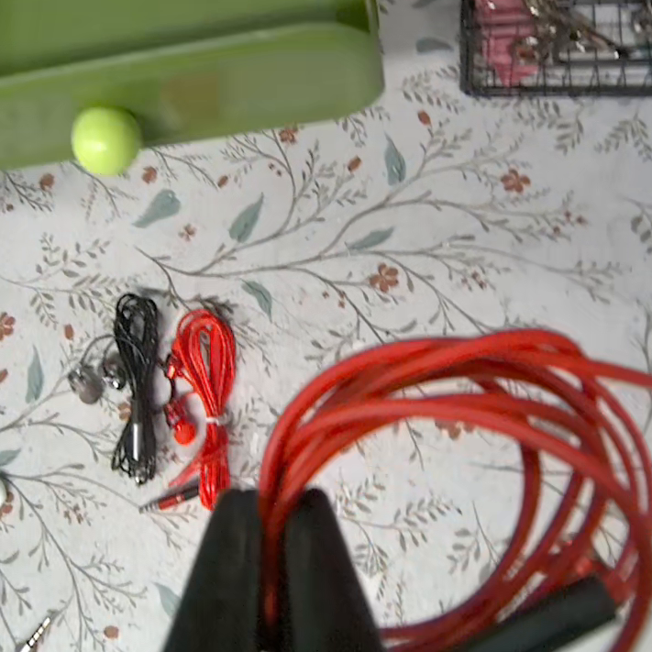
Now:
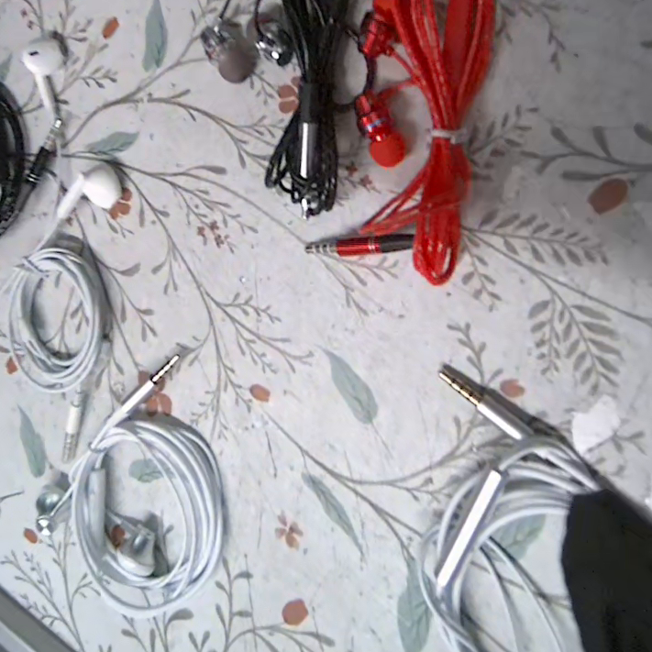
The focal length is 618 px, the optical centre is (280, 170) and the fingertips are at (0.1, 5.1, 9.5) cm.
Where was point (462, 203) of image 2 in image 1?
[227, 459]
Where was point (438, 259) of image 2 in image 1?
[214, 495]
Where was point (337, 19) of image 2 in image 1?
[151, 359]
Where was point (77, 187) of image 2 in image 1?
out of view
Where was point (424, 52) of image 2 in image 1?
[198, 374]
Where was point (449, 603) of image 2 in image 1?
out of view
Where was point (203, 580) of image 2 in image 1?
out of view
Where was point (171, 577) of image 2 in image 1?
out of view
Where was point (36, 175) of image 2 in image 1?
out of view
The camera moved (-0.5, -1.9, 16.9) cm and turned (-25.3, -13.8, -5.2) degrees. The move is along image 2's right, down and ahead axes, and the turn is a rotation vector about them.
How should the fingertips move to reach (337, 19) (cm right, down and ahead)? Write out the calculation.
Same point in image 1: (151, 359)
Lens distortion: small, but non-square pixels can throw off triangulation
Estimated depth ≈ 20.6 cm
Right of the camera ≈ 1.9 cm
Down from the camera ≈ -4.7 cm
Offset = (right, down, depth) - fingertips = (1.9, -4.7, 20.6) - (0.1, 5.1, 9.5) = (1.8, -9.8, 11.1) cm
Would the fingertips close on that exact spot? no
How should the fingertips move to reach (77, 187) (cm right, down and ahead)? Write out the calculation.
Same point in image 1: out of view, so can't triangulate
Estimated depth ≈ 24.9 cm
Right of the camera = (x - centre x) × depth / focal length = (77 - 280) × 24.9 / 618 = -8.2 cm
Down from the camera = (y - centre y) × depth / focal length = (187 - 170) × 24.9 / 618 = 0.7 cm
Offset = (right, down, depth) - fingertips = (-8.2, 0.7, 24.9) - (0.1, 5.1, 9.5) = (-8.3, -4.4, 15.4) cm
Would the fingertips close on that exact spot? no
